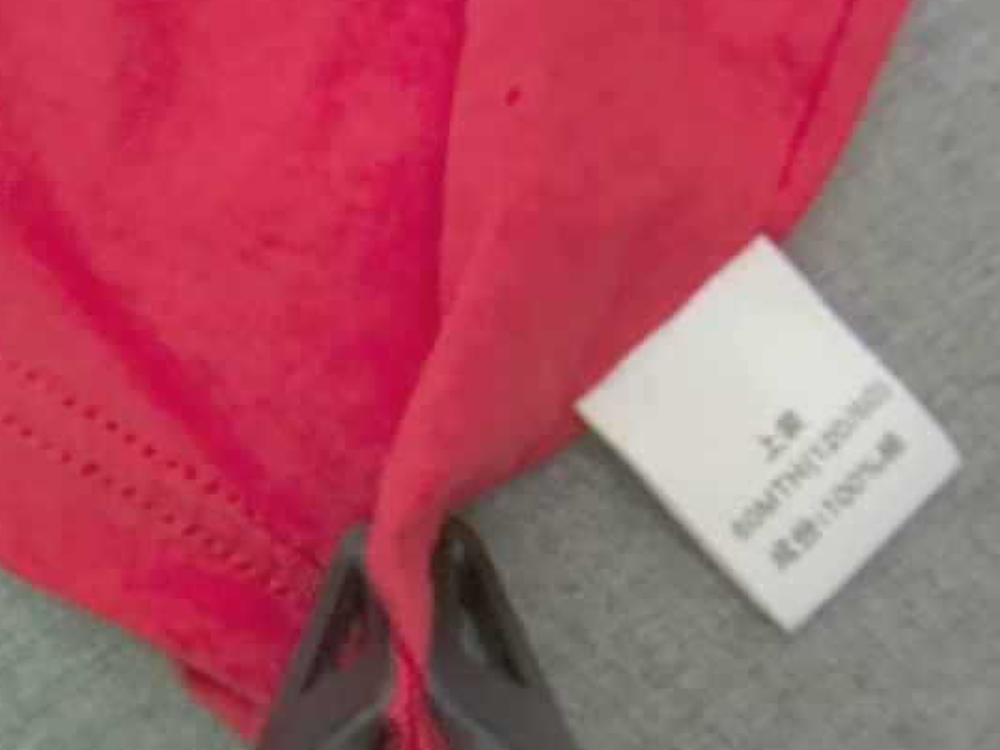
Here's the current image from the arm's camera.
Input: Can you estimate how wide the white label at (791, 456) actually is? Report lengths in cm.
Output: 3.0 centimeters
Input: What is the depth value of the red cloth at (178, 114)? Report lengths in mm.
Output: 96 millimeters
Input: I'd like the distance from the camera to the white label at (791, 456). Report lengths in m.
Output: 0.088 meters
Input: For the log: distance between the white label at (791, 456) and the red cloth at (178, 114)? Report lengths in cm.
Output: 7.0 centimeters
